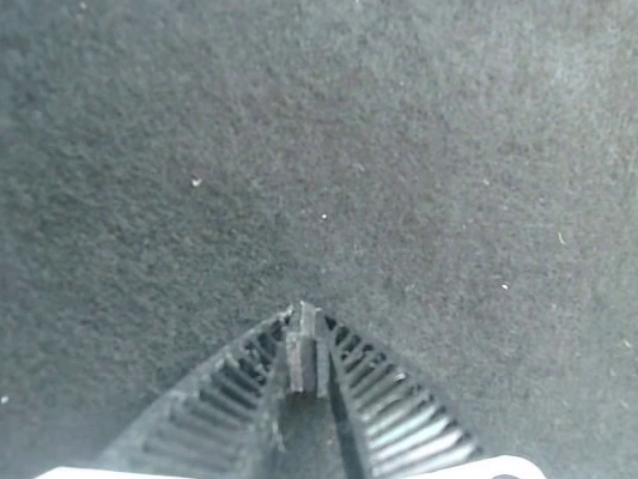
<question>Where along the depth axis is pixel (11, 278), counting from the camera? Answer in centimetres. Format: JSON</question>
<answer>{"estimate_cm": 11.7}</answer>
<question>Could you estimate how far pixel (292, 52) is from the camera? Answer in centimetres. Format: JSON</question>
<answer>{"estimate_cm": 12.2}</answer>
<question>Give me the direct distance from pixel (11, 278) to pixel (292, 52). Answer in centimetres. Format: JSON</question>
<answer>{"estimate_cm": 7.7}</answer>
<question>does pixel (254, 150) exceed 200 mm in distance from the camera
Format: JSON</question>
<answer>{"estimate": false}</answer>
